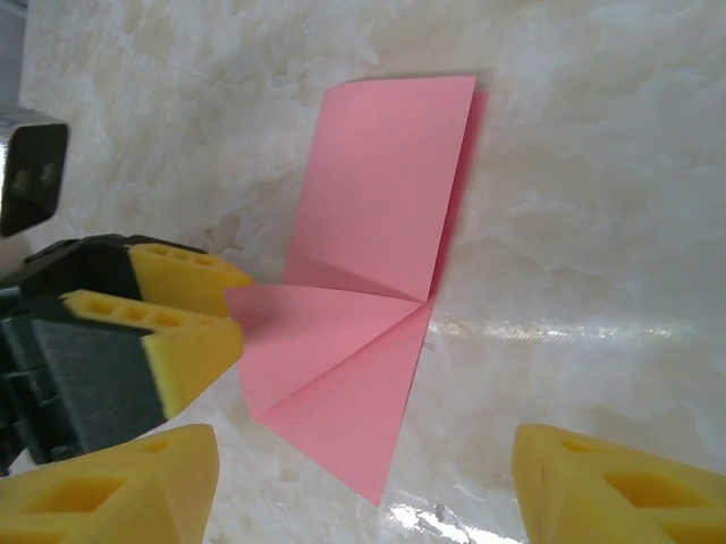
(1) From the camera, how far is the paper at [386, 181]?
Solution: 21.7 centimetres
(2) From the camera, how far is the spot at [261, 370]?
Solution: 25.6 centimetres
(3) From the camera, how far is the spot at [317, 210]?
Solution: 24.3 centimetres
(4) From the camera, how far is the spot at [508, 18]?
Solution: 18.7 centimetres
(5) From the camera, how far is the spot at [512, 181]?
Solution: 17.9 centimetres
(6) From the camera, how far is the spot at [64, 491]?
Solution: 6.9 centimetres
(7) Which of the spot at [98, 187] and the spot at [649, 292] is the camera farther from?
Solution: the spot at [98, 187]
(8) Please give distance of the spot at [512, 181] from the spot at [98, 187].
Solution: 40.2 centimetres
